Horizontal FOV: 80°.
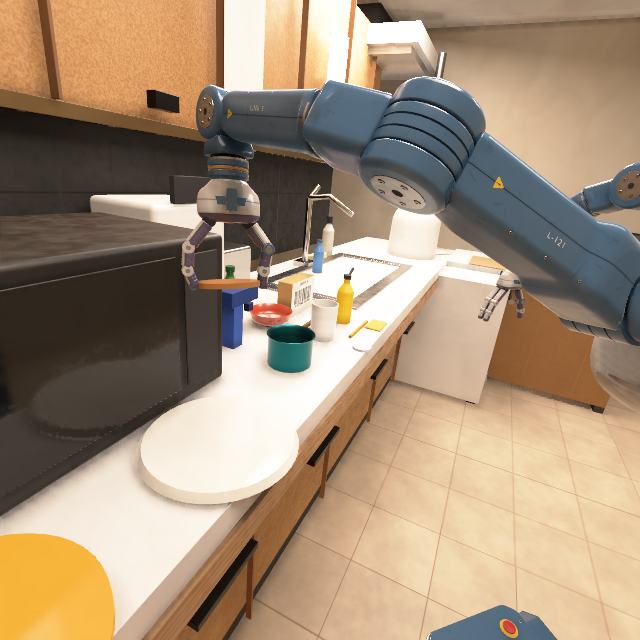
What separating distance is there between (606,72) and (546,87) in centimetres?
40.2

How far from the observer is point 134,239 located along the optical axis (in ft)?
2.259

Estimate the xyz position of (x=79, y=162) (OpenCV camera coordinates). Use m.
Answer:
(-0.738, -0.483, 1.163)

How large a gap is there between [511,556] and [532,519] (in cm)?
27.7

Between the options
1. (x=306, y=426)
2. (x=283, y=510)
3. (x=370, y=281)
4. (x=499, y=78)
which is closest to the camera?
(x=306, y=426)

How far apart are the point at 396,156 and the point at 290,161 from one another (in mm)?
2101

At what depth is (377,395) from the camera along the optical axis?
8.384ft

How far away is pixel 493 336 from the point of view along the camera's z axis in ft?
8.090

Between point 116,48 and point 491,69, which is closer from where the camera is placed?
point 116,48

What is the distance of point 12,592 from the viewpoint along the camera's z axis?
404 millimetres

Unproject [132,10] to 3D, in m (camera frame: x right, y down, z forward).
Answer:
(-0.565, -0.933, 1.143)

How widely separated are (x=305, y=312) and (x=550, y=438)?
1.913m

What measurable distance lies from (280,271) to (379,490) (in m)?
1.216

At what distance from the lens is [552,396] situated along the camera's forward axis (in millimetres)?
2881

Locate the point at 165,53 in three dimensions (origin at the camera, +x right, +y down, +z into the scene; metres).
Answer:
(-0.520, -0.897, 1.276)

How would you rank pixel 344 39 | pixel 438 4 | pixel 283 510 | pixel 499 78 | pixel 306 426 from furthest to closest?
pixel 499 78, pixel 438 4, pixel 344 39, pixel 283 510, pixel 306 426

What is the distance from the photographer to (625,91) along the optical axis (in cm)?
293.4

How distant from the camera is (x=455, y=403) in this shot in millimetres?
2659

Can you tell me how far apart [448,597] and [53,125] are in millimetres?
2019

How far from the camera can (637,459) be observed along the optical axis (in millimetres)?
2258

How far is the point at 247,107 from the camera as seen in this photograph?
46.7 centimetres

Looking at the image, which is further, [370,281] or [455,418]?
[455,418]
